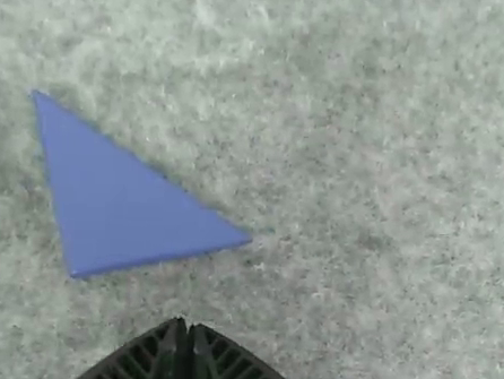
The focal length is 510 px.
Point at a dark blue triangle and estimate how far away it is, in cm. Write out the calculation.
Pixel: (118, 199)
Edge pixels: (69, 271), (143, 163)
Span in the image = √((143 − 69)² + (271 − 163)²) = 131 px
Real span ≈ 3.3 cm
Depth = focal length × real span / span in the image = 510 × 3.3 / 131 = 12.8 cm
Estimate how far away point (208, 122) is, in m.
0.143
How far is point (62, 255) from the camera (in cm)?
13.4
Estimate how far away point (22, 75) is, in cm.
13.6
